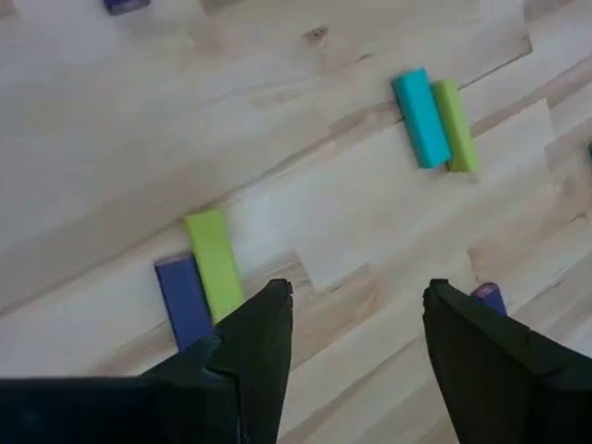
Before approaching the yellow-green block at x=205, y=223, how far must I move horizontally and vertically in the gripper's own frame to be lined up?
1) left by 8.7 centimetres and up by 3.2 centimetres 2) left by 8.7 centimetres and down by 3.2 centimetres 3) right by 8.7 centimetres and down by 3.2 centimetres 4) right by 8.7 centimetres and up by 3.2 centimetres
2

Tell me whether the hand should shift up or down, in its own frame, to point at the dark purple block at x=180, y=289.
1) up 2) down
2

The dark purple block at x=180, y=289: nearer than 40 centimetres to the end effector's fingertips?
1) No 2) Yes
2

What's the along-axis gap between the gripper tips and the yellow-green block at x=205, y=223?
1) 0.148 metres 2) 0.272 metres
1

